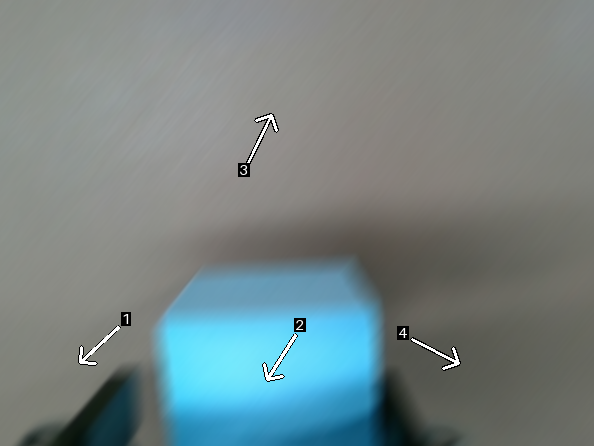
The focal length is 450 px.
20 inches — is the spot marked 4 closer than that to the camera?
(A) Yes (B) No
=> A
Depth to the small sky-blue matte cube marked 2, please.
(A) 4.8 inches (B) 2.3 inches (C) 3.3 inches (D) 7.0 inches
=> A
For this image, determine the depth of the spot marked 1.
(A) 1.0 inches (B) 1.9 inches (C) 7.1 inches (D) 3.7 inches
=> C
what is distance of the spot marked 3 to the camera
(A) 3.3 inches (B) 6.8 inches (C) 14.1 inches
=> B
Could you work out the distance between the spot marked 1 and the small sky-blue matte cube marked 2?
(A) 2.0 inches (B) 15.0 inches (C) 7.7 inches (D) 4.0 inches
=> D
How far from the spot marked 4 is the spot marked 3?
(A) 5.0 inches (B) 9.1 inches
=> A
